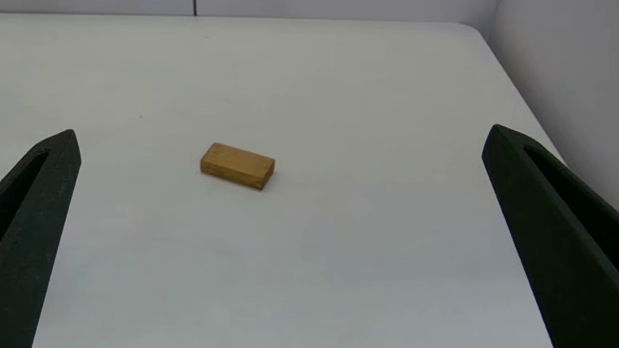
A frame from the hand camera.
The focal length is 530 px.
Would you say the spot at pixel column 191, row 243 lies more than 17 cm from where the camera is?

yes

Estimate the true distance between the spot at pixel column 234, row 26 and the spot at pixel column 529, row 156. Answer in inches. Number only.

24.2

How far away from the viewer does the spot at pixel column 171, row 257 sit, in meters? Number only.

0.379

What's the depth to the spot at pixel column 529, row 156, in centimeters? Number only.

11.7

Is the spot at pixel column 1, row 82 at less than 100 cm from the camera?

yes

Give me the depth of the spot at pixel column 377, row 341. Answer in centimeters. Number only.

34.4

